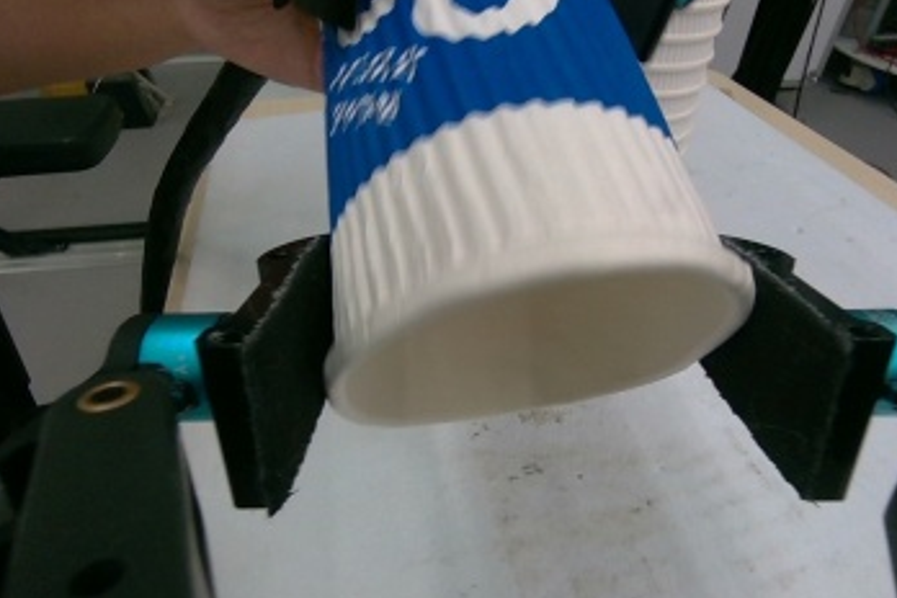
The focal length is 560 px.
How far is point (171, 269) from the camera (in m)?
0.334
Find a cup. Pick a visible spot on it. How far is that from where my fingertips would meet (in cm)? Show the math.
Where the fingertips would meet: pixel (517, 346), depth ≈ 11.2 cm
Cup: pixel (521, 215), depth ≈ 7.3 cm
Ahead = object depth − fingertip depth = 7.3 − 11.2 = -3.9 cm
Right of the fingertips ≈ -0.3 cm
Down from the fingertips ≈ -2.0 cm
Total distance = √(ahead² + right² + down²) = √((-3.9)² + (-0.3)² + (-2.0)²) = 4.4 cm
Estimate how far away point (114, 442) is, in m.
0.062
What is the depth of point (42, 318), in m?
1.227
